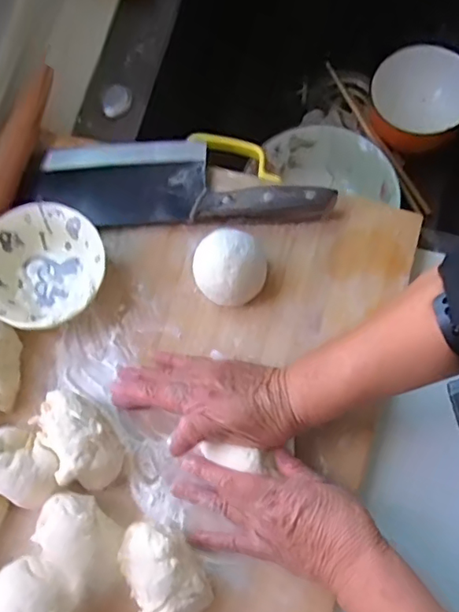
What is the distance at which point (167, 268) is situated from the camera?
0.517m

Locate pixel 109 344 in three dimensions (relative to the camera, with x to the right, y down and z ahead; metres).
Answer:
(-0.106, 0.043, 0.480)

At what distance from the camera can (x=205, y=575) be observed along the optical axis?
379 mm

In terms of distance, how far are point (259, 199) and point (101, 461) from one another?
10.45 inches

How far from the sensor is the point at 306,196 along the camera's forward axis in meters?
0.495

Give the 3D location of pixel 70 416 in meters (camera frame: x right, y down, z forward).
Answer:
(-0.123, 0.092, 0.408)

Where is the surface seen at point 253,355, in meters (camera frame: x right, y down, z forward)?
(0.022, 0.051, 0.470)

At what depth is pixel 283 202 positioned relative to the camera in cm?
50.1

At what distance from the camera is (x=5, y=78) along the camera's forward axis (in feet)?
2.157

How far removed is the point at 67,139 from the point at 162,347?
0.235m

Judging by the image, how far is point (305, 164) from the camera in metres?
0.793

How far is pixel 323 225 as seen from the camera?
19.92 inches

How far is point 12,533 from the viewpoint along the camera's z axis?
42.1 cm

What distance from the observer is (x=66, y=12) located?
660 mm

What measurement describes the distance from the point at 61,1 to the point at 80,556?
0.563 m

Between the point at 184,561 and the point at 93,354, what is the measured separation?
0.204m
